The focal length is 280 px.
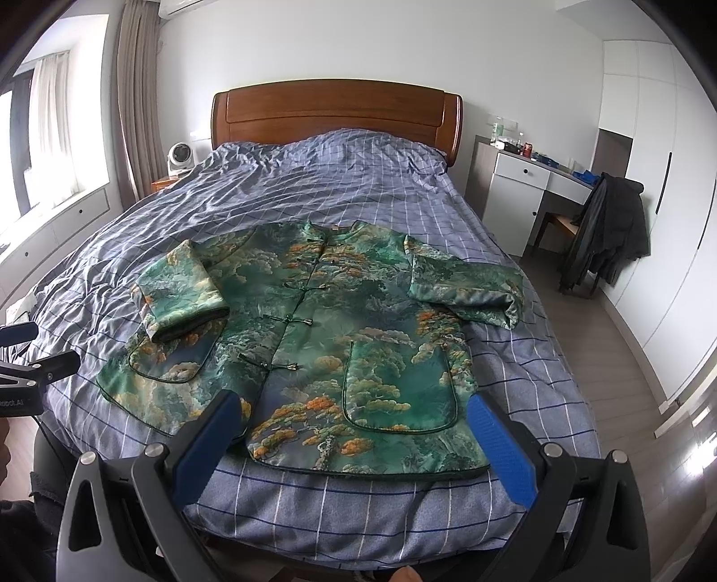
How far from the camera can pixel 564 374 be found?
0.367m

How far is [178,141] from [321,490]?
9.288 ft

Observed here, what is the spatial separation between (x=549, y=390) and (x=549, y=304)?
1.452 m

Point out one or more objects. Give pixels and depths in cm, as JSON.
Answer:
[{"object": "white desk", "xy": [524, 193], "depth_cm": 142.7}, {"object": "small fan", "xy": [179, 157], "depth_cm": 168.5}, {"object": "green jacket", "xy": [323, 340], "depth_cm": 37.1}, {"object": "bed", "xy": [314, 179], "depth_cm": 107.3}, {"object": "wooden headboard", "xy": [336, 112], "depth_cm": 149.5}]

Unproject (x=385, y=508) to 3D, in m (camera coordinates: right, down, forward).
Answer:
(0.034, 0.217, 0.241)

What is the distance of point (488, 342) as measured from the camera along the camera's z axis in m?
0.438

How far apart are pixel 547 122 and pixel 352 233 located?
7.200ft

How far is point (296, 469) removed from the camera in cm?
24.5

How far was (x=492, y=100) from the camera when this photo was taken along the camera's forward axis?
140.5 centimetres

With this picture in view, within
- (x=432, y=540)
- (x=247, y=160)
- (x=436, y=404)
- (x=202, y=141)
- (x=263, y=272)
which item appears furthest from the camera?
(x=202, y=141)

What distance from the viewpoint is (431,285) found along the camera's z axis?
1.449ft

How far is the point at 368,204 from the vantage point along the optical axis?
86.3cm

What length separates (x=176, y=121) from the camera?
168.2 centimetres

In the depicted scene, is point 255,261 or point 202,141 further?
point 202,141

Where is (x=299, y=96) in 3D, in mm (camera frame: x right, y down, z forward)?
(-372, -1446, 1429)

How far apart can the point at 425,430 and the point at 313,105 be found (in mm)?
1947

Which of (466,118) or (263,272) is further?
(466,118)

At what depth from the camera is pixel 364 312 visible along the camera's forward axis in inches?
16.54
